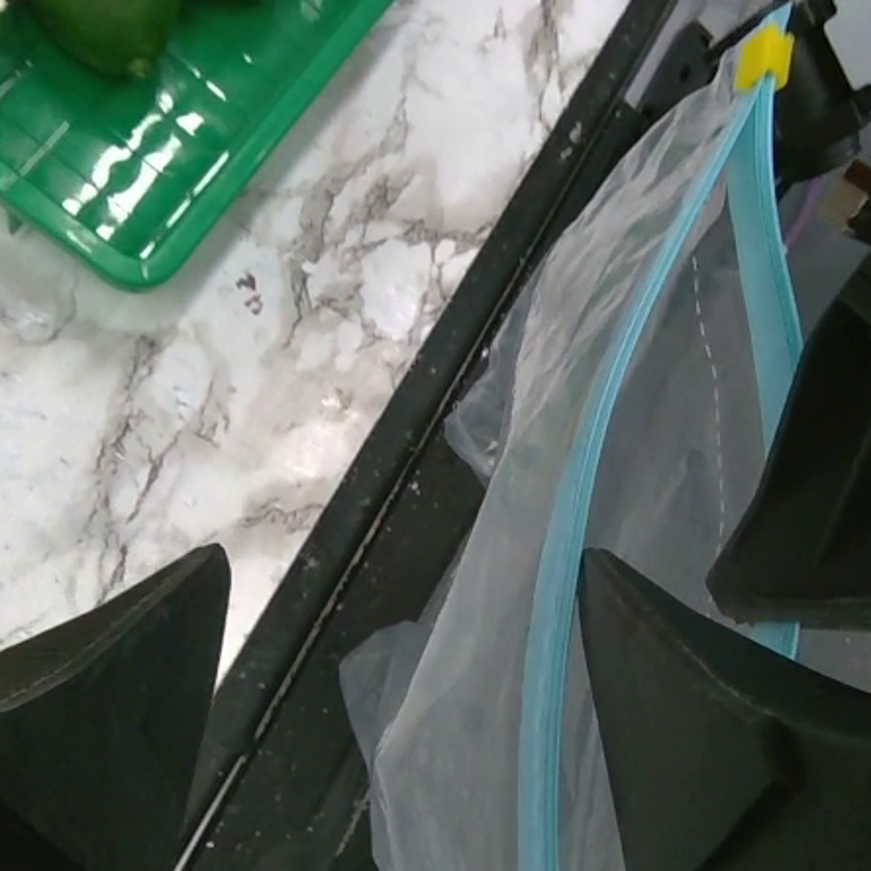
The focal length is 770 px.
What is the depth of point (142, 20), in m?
0.313
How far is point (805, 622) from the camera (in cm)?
15.8
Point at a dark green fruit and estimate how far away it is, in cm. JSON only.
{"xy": [112, 26], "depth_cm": 30.8}
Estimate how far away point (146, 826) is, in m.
0.104
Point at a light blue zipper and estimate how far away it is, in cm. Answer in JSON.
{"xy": [750, 183], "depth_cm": 18.2}
